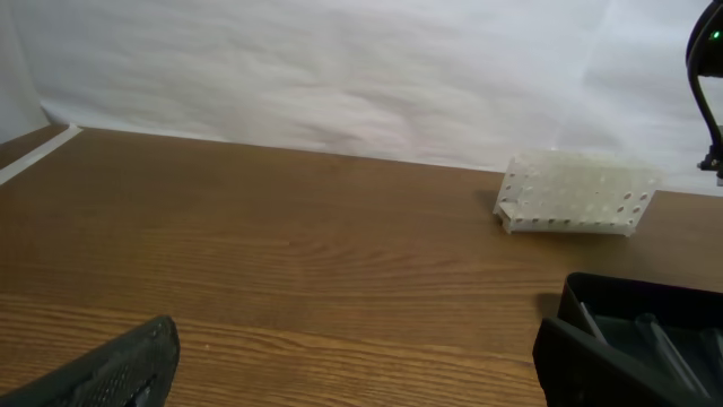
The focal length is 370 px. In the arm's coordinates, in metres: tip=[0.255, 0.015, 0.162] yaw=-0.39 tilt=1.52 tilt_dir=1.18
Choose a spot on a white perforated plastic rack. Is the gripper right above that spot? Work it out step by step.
White perforated plastic rack: pixel (573, 192)
Spot straight below the gripper: below the picture
Gap right in the picture ≈ 0.265 m
Gap up in the picture ≈ 0.333 m
Picture right, in the arm's axes = (cos(yaw), sin(yaw)) = (cos(-0.39), sin(-0.39)) = (0.925, -0.380)
Picture up, in the arm's axes = (-sin(yaw), cos(yaw)) = (0.380, 0.925)
Move = gap right × picture right + gap up × picture up = 0.265 × (0.925, -0.380) + 0.333 × (0.380, 0.925) = (0.372, 0.207) m
Target = tip + move = (0.255, 0.015) + (0.372, 0.207) = (0.627, 0.222) m
Length of the move = √(0.372² + 0.207²) = 0.426 m
Lined up (within 0.02 m)? 0.426 ≥ 0.02, so no
